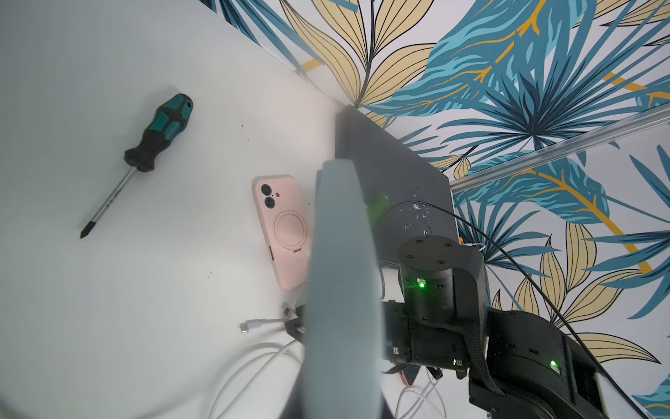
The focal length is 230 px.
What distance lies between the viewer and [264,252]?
1.049 ft

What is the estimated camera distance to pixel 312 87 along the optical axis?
0.475 meters

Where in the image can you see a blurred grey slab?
[340,290]

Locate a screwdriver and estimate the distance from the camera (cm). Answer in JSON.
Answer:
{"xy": [145, 145], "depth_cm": 24.0}

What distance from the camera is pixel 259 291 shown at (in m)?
0.303

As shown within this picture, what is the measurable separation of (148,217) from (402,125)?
0.568 metres

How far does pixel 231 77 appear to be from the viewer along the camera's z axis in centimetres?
35.4

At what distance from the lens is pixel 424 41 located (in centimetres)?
42.5

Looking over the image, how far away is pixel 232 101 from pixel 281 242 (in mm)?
207

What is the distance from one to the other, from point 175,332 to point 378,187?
375 mm

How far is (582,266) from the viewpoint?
23.46 inches

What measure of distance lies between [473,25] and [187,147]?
1.605ft

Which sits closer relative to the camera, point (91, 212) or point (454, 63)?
point (91, 212)

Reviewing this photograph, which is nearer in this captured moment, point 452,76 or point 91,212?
point 91,212

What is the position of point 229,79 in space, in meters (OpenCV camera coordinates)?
(-0.157, -0.182, 0.351)

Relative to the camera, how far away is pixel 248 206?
0.321m

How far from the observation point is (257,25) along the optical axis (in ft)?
1.305

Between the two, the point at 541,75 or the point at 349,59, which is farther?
the point at 541,75

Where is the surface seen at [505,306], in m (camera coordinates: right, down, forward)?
(0.508, 0.273, 0.698)
